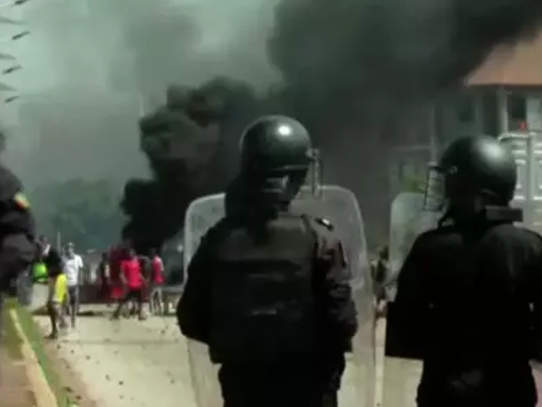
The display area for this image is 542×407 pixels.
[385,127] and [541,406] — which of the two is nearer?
[541,406]

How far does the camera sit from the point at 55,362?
2421 centimetres

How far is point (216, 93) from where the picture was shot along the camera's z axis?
158 feet

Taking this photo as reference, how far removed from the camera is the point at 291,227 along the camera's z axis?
326 inches

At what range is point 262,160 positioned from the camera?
27.5ft

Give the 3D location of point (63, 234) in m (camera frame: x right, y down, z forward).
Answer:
(-3.53, 0.52, 46.35)

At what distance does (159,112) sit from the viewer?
50.7m

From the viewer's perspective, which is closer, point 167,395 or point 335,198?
point 335,198

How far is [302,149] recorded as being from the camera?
8.48 meters

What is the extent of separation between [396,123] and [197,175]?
154 inches

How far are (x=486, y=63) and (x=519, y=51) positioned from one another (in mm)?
631

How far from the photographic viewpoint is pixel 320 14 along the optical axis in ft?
154

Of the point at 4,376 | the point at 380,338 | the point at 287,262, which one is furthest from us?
the point at 4,376

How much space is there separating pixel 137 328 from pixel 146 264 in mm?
7754

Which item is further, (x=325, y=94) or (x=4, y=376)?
(x=325, y=94)

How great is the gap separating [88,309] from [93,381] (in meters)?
20.1

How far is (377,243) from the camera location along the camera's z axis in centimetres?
1559

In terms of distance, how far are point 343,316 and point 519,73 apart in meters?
37.7

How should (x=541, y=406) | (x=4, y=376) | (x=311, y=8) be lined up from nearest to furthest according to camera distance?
(x=541, y=406)
(x=4, y=376)
(x=311, y=8)

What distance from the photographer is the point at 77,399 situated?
62.2 ft

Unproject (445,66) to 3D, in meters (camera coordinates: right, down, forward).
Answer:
(3.03, -2.38, 47.10)

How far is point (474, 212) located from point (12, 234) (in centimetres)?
142

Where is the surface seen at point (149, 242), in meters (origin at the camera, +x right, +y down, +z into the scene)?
(-2.22, 0.71, 49.68)
